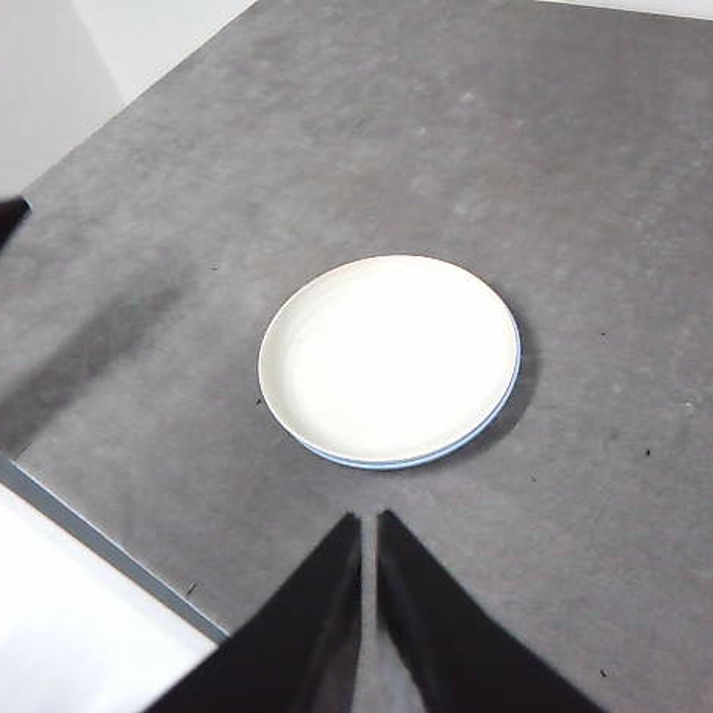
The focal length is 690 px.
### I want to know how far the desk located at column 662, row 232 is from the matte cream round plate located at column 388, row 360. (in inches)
10.1

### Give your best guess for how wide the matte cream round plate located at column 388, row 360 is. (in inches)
7.6

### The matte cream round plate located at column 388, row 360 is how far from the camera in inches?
21.8

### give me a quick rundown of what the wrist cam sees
An empty cream plate with a blue outer edge sits on a mottled grey tabletop. Dark gripper fingers poke in at the bottom, and there's a white surface past the table edge at lower left. A few small dark specks are scattered on the table.

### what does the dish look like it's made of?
Looks like glazed ceramic.

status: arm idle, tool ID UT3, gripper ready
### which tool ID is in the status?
Tool ID UT3

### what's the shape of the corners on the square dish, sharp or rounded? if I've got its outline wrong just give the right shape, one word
Round

